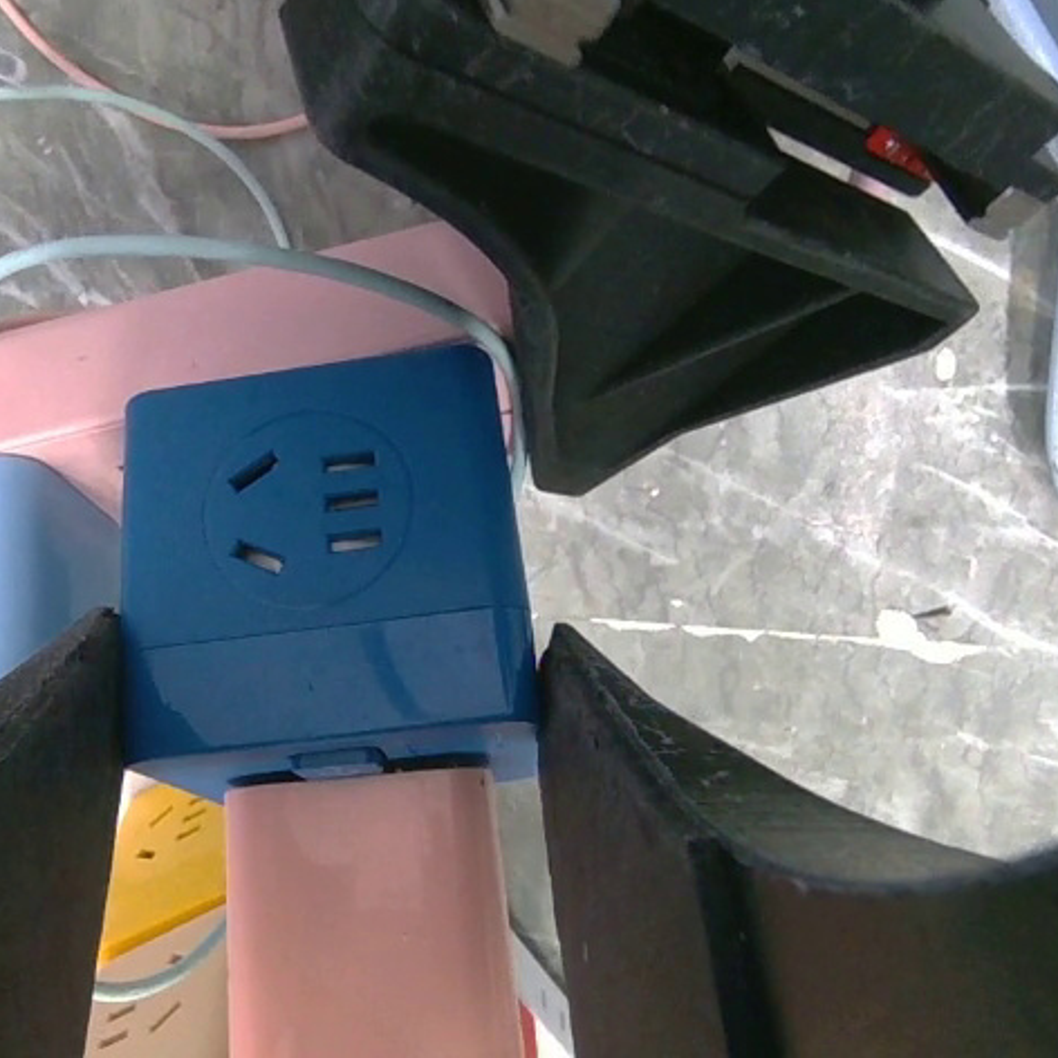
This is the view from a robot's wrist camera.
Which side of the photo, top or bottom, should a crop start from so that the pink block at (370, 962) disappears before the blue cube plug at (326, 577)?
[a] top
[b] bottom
[b]
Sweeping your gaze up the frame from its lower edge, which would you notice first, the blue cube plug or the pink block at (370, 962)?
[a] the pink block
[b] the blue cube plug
[a]
